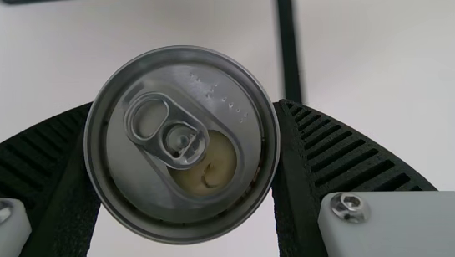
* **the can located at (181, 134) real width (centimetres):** 5.4
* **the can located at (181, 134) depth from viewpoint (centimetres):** 9.1
